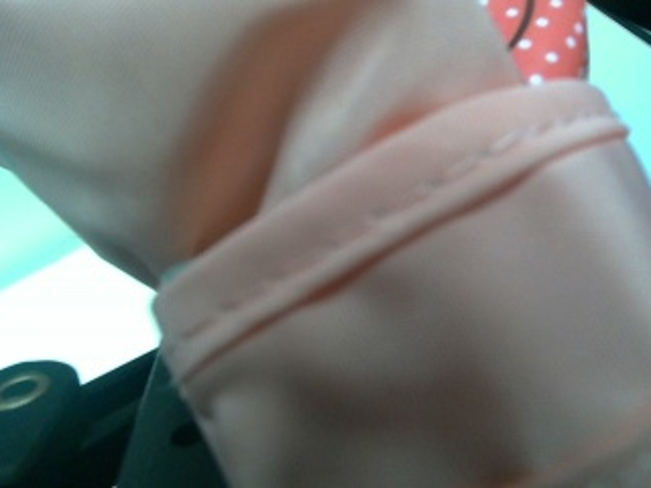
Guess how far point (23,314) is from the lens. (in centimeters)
33.3 cm or so.
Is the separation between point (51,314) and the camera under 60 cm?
Yes.
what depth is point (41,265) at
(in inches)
Roughly 13.8 in from the viewpoint.
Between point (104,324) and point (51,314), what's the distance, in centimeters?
~4.1 cm
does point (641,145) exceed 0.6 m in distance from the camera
No.
